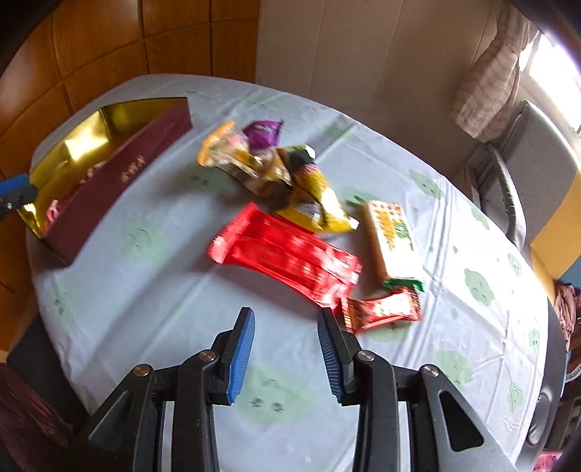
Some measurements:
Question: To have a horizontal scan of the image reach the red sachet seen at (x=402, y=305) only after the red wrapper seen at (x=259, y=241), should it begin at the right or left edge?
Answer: left

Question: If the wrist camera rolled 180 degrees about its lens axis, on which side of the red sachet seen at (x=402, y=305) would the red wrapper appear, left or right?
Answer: right

